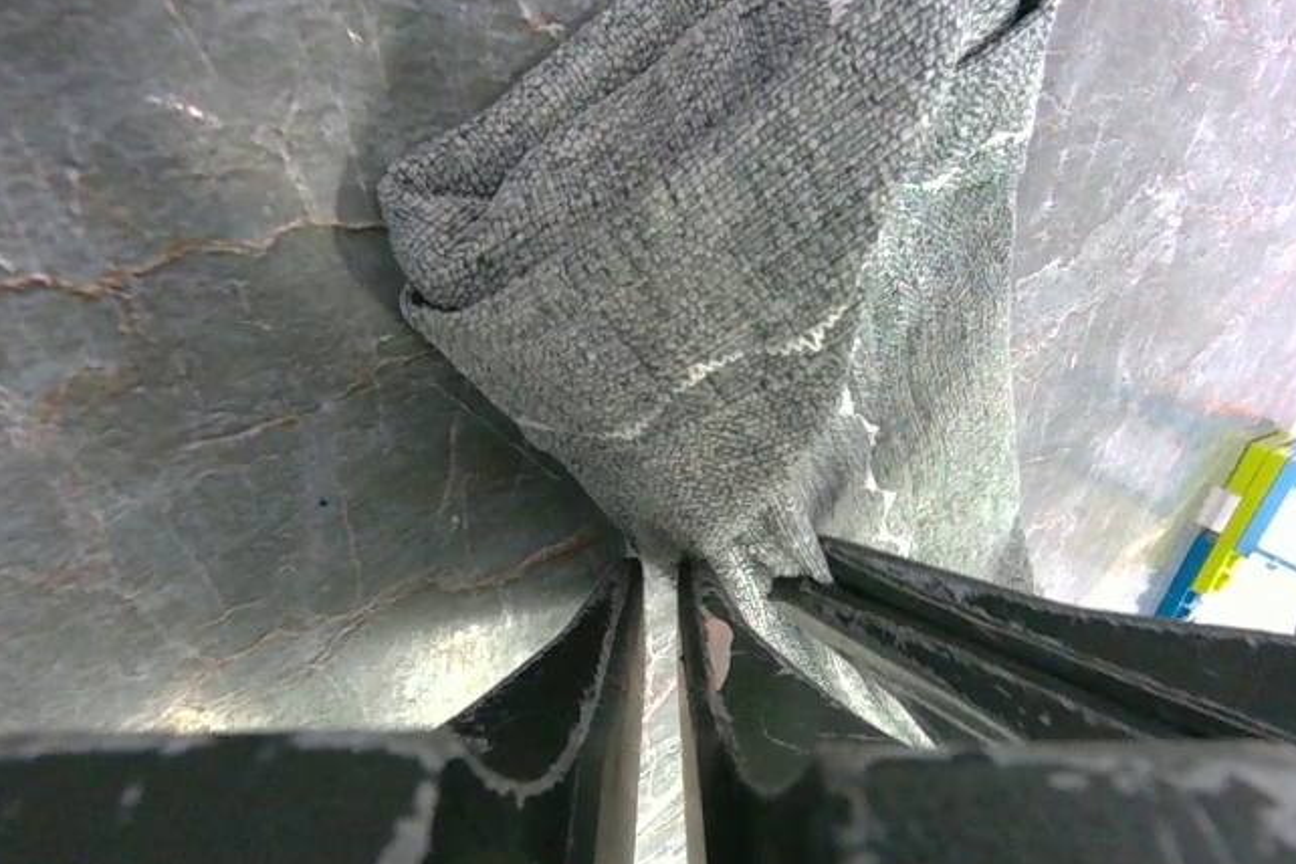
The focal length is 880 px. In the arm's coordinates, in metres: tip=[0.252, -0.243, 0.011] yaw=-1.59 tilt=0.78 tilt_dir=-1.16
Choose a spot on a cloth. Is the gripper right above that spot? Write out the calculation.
Cloth: at (705, 231)
Going straight down, the gripper lands at: (638, 563)
Error right in the picture ≈ -0.012 m (measured in the arm's xy plane; from this camera angle, the point appears right of the landing spot)
Error up in the picture ≈ 0.069 m
Picture right, in the arm's axes = (cos(yaw), sin(yaw)) = (cos(-1.59), sin(-1.59)) = (-0.019, -1.000)
Picture up, in the arm's axes = (-sin(yaw), cos(yaw)) = (1.000, -0.019)
Move = error right × picture right + error up × picture up = -0.012 × (-0.019, -1.000) + 0.069 × (1.000, -0.019) = (0.069, 0.011) m
New position = tip + move = (0.252, -0.243) + (0.069, 0.011) = (0.321, -0.232) m
Distance to move = √(0.069² + 0.011²) = 0.070 m
Lined up (within 0.02 m)? 0.070 ≥ 0.02, so no
